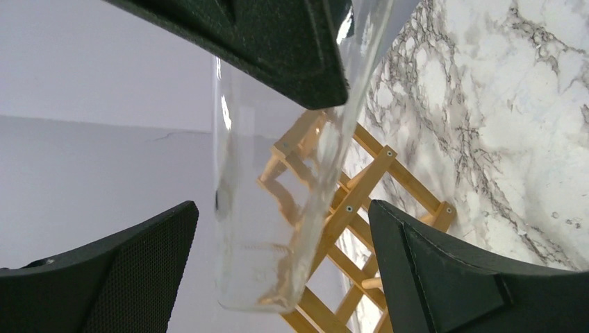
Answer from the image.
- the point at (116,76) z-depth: 59.5 centimeters.
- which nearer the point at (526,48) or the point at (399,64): The point at (526,48).
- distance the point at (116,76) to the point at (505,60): 65.3 centimeters.
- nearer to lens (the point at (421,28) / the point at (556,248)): The point at (556,248).
